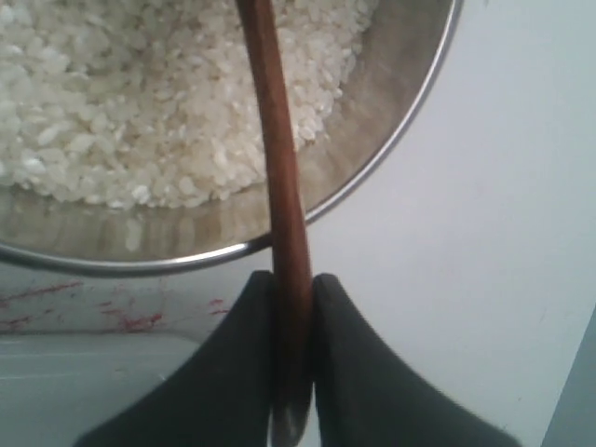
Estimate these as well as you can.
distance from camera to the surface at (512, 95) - 23.8 cm.
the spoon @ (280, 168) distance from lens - 10.0 cm.
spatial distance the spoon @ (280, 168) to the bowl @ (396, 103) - 4.2 cm.
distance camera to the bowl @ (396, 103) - 12.3 cm.
